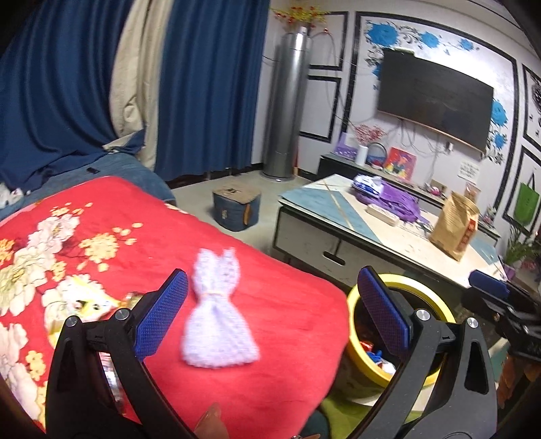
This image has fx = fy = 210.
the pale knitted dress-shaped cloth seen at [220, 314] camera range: 0.18 meters.
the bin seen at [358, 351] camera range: 0.23 meters.
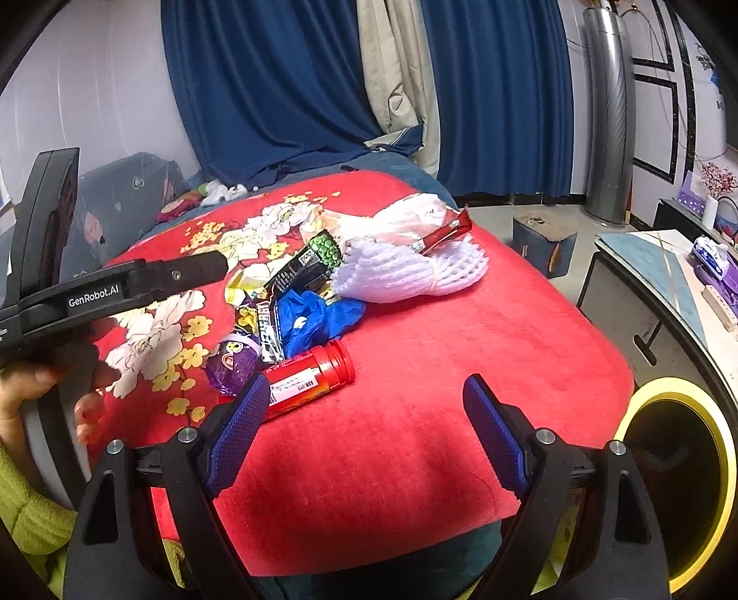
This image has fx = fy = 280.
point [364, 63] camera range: 1.15 meters.
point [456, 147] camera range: 1.57 meters.
